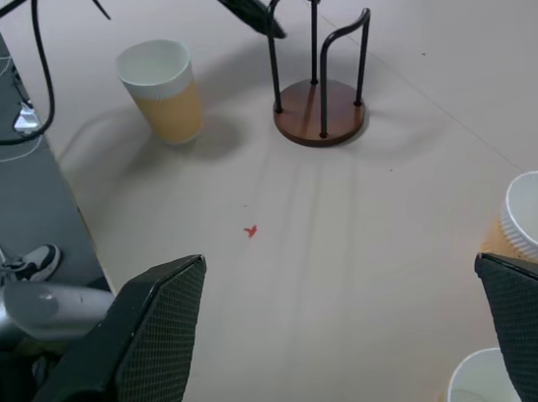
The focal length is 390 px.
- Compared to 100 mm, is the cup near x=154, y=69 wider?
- no
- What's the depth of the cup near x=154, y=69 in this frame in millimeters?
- 399 mm
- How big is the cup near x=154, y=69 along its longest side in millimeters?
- 104 mm
